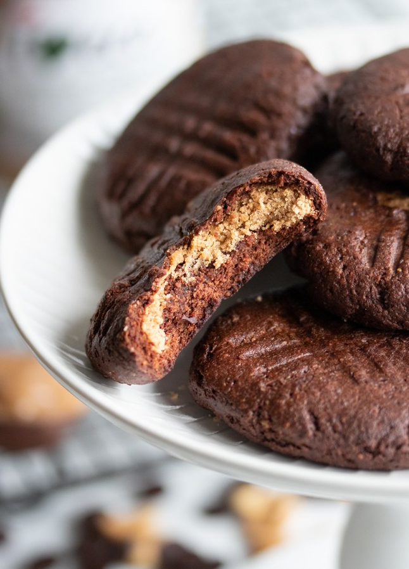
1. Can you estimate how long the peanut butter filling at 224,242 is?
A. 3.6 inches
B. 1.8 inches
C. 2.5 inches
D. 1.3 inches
B
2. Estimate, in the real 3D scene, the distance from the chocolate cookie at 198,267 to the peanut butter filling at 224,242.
0.3 inches
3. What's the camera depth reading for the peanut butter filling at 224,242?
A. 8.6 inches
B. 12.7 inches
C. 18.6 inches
A
